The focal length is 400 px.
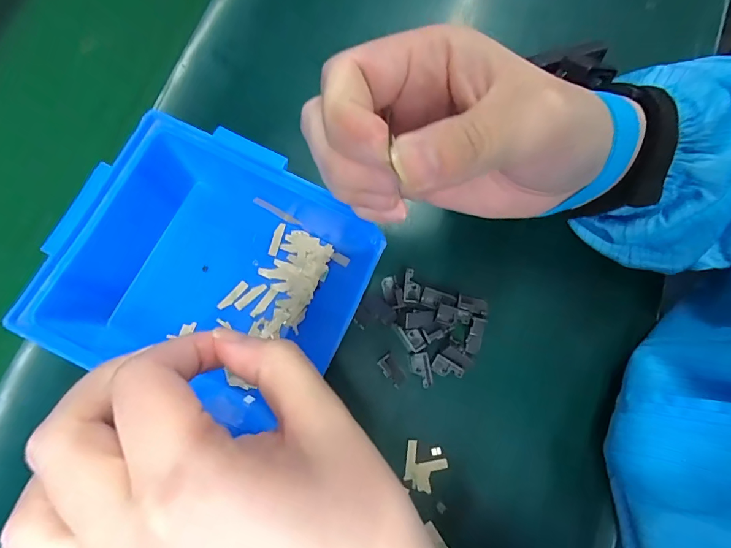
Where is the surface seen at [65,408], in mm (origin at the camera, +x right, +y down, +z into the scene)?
(-92, 41, 122)

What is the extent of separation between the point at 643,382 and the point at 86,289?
12.01 inches

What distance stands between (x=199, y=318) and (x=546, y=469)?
0.234 m

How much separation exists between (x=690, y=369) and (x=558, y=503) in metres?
0.109

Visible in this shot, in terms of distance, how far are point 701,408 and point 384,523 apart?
172mm

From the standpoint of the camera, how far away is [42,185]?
1.696 ft

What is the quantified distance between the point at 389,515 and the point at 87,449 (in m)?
0.089

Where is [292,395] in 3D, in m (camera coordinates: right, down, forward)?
(-0.024, 0.040, 0.131)

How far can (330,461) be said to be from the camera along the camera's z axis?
119mm

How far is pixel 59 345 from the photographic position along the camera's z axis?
6.91 inches

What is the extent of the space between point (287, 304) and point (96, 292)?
10.2cm

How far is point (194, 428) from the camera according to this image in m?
0.105

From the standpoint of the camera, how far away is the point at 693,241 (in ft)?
0.714

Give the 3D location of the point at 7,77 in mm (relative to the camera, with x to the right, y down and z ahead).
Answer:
(-427, -235, 476)

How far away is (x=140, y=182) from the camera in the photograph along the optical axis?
0.697 ft

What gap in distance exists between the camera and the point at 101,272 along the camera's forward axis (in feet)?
0.699

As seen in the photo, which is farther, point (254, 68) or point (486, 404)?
point (254, 68)

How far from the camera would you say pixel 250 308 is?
242 millimetres

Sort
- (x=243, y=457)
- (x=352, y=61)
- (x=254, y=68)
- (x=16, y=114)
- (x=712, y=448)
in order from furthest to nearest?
(x=16, y=114) > (x=254, y=68) > (x=712, y=448) > (x=352, y=61) > (x=243, y=457)

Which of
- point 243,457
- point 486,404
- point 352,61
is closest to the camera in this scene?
point 243,457

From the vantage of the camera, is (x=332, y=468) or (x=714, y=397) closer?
(x=332, y=468)

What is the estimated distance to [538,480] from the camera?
24.7 cm

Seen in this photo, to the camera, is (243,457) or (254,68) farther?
(254,68)
